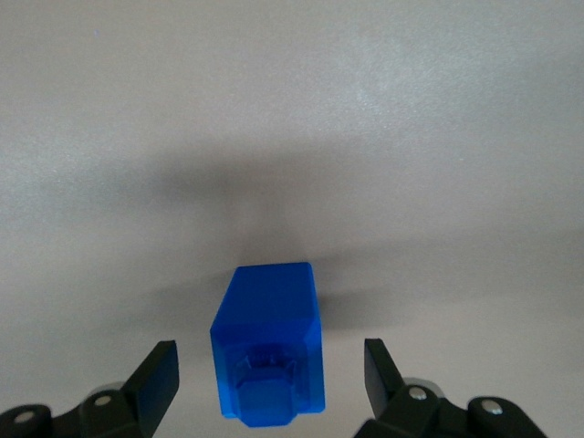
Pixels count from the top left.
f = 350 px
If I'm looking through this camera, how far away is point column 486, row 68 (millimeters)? 182 mm.
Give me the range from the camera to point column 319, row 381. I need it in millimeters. 147 mm.
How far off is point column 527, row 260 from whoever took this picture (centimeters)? 20.6 cm.
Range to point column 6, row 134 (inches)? 7.6 in.
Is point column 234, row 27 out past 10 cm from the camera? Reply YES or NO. YES.
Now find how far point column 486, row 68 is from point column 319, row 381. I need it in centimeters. 17.5 cm.
